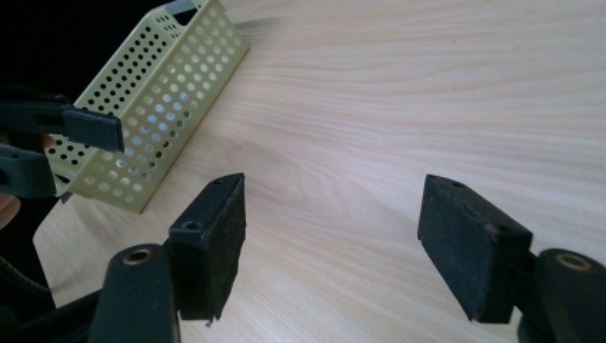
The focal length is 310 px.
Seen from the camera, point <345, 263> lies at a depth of 20.2 cm.
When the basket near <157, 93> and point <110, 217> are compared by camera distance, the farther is point <110, 217>.
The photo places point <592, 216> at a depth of 14.7 cm.
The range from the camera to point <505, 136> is 18.8 cm.
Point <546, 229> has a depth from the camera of 15.4 cm.
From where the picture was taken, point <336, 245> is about 21.2 cm away.
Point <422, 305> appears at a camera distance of 16.7 cm.
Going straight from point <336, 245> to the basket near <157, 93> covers 27.0 cm.
